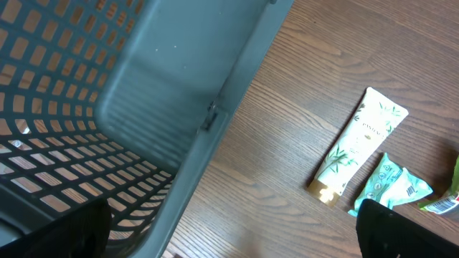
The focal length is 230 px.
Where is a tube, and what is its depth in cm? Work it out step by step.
Location: (380, 115)
Edge pixels: (323, 202), (388, 99)
Apparent span = √((388 - 323)² + (202 - 99)²) = 122 px
Actual span ≈ 21.2 cm
Distance from the camera = focal length · actual span / apparent span = 230 · 21.2 / 122 = 40.0 cm
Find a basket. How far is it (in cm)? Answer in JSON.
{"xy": [128, 72], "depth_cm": 46.4}
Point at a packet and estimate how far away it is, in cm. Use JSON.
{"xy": [394, 187], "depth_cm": 36.6}
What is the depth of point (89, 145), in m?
0.374
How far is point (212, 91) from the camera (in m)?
0.442
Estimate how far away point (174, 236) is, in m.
0.446
